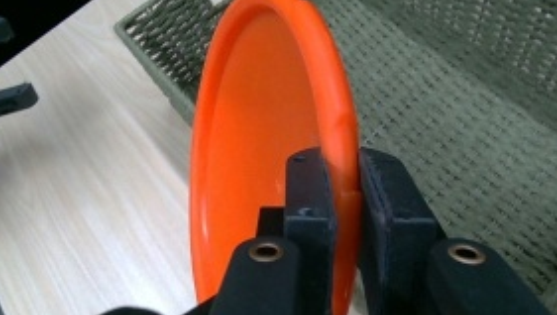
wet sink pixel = Wet sink not visible
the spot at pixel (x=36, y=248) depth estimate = 44 centimetres
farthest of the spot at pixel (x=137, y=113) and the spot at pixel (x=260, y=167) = The spot at pixel (x=137, y=113)
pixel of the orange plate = (x=260, y=139)
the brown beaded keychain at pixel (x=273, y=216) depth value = Not in frame
